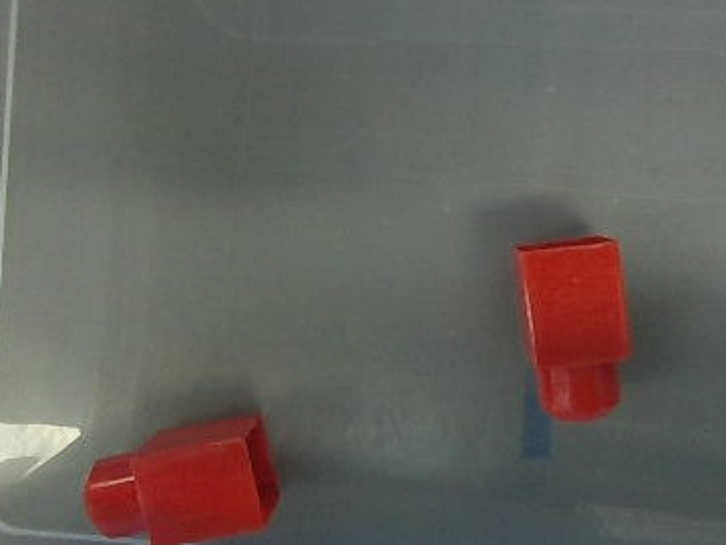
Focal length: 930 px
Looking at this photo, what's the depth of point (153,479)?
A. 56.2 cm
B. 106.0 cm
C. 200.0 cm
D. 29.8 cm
D.
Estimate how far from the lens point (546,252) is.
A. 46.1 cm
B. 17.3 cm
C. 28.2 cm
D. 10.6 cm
C.
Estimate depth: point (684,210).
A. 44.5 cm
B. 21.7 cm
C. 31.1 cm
C.
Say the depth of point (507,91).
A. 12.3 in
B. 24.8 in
A.
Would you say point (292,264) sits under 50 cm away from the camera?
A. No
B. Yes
B.
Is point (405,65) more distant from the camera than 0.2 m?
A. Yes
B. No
A.
